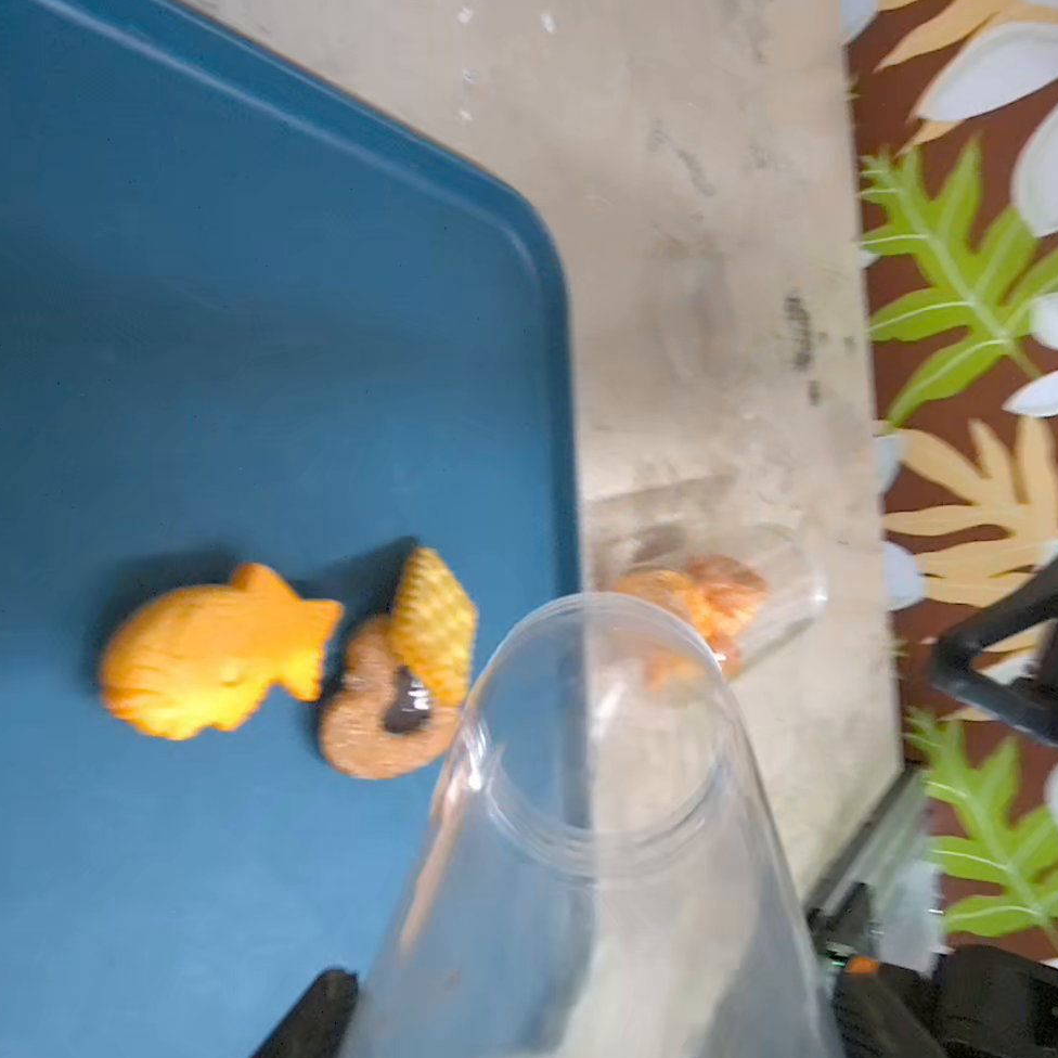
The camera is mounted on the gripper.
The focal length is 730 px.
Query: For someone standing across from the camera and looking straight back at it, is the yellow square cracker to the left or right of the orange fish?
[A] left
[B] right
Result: [A]
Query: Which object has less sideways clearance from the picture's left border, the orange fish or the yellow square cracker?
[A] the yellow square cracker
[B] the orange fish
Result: [B]
